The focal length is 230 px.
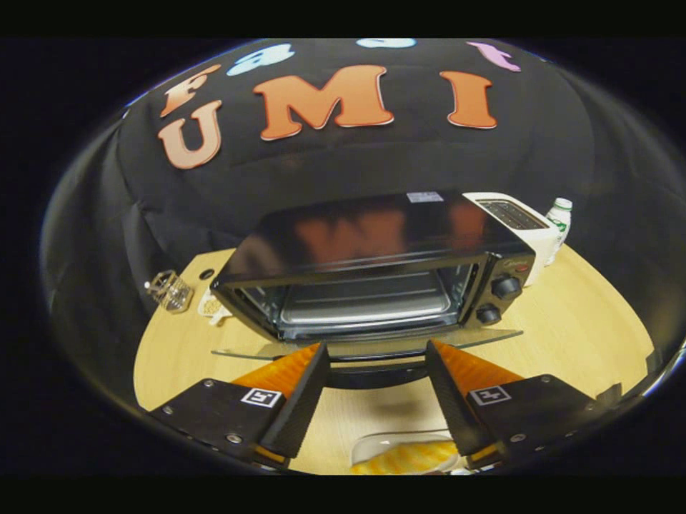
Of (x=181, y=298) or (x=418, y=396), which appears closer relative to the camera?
(x=418, y=396)

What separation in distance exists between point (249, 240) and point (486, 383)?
309 mm

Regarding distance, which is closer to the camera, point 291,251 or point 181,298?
point 291,251

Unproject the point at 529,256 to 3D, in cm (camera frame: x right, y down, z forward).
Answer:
(18.8, -0.3, 18.2)

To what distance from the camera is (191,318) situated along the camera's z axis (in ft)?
1.488

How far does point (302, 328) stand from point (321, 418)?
14.8 centimetres

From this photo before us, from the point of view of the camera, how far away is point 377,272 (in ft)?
0.691

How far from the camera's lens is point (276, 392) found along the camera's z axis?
78mm

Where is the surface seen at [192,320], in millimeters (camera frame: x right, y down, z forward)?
(-359, 160, 448)

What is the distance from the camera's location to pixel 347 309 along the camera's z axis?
1.020 ft

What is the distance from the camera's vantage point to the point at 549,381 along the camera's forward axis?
5.4cm

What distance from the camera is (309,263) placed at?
0.752ft

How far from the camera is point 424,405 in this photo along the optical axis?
0.228m

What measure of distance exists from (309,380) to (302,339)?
201mm

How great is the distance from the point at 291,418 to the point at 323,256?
180 mm

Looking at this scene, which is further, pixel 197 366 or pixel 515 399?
pixel 197 366

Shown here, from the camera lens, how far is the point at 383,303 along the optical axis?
309 mm
